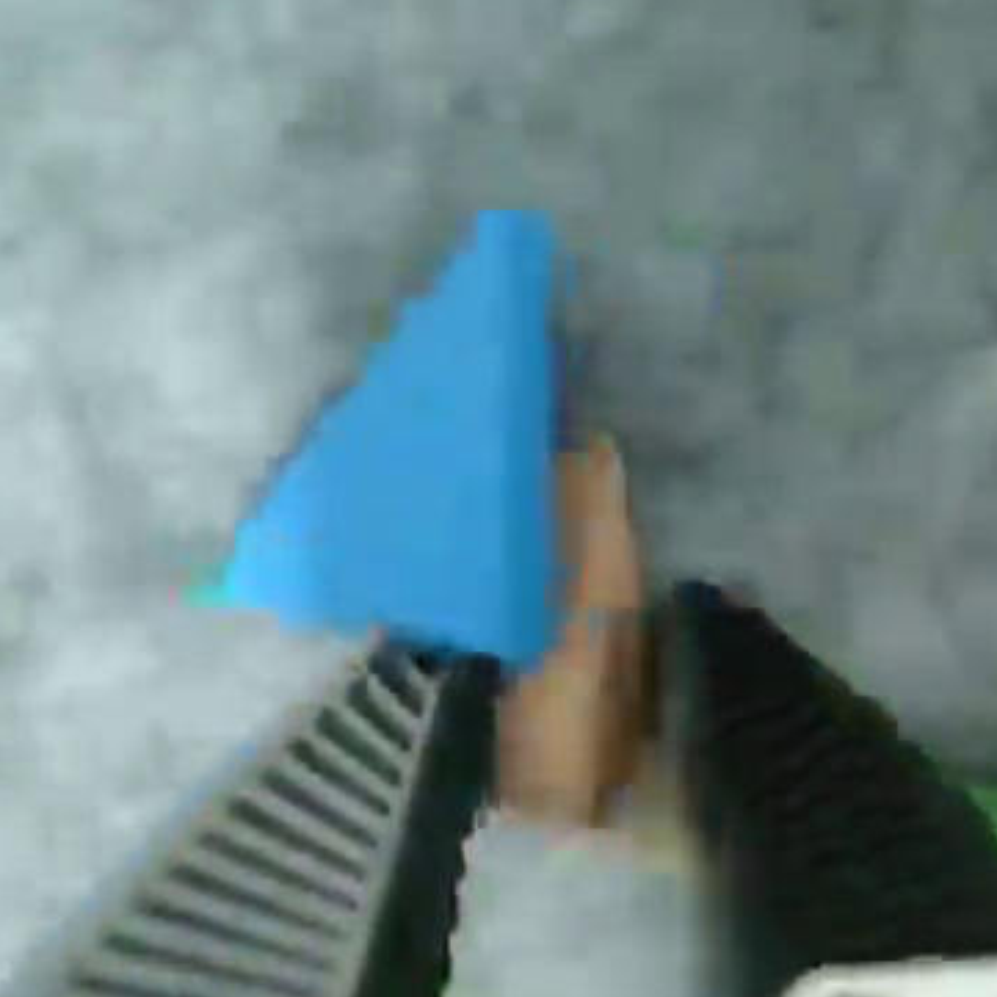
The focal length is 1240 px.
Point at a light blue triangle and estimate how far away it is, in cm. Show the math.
Pixel: (407, 517)
Endpoints: (382, 626), (447, 265)
Apparent size = sqrt((447 - 382)^2 + (626 - 265)^2) = 367 px
Real size: about 3.2 cm
Depth = focal length * real size / apparent size = 1240 * 3.2 / 367 = 10.8 cm
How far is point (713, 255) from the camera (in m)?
0.104
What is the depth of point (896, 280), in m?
0.105
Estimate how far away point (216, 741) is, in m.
0.122
